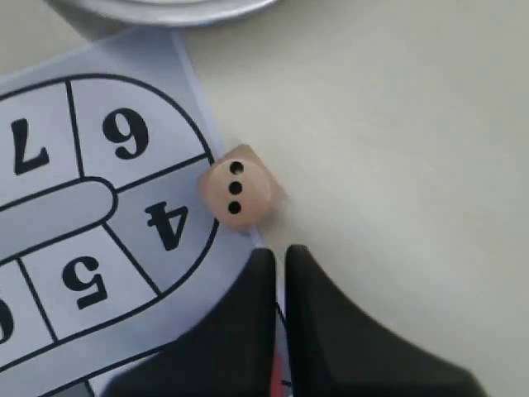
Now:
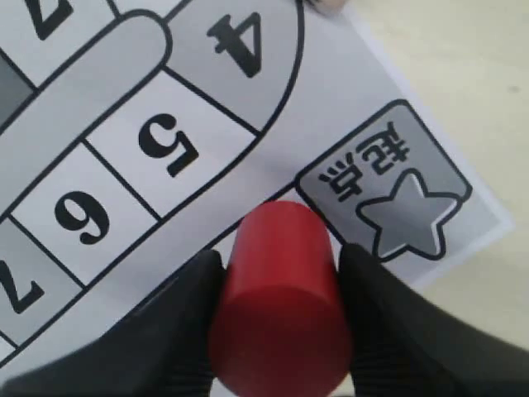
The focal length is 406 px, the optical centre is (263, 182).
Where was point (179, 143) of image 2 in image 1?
[95, 283]
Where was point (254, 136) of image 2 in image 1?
[155, 296]
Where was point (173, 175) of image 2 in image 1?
[80, 308]
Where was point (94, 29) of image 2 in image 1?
[60, 180]
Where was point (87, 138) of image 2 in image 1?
[21, 258]
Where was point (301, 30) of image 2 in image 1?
[215, 228]
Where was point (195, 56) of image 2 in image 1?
[130, 223]
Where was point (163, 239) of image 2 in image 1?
[52, 359]
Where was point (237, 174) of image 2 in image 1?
[133, 321]
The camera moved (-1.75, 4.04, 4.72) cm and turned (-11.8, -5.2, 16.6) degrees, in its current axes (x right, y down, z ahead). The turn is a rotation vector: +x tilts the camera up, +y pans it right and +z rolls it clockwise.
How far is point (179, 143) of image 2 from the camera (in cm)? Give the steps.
Match in image 1: (95, 283)
Lens distortion: small
Without the rotation = (95, 283) rotated by (11.8, 5.2, -16.6) degrees = (163, 232)
Parallax in y = 232 - 143 = 89 px
Pixels from centre = 232 - 182 = 50 px
Depth = (focal length * move down - pixels from centre * move ahead) / parallax = (406 * 4.04 - 50 * 4.72) / 89 = (1640.24 - 236) / 89 = 1404.24 / 89 = 15.8 cm
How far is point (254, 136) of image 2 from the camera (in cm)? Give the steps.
Match in image 1: (155, 296)
Lens distortion: small
Without the rotation = (155, 296) rotated by (11.8, 5.2, -16.6) degrees = (220, 229)
Parallax in y = 229 - 136 = 93 px
Pixels from centre = 229 - 182 = 47 px
Depth = (focal length * move down - pixels from centre * move ahead) / parallax = (406 * 4.04 - 47 * 4.72) / 93 = (1640.24 - 221.84) / 93 = 1418.4 / 93 = 15.3 cm
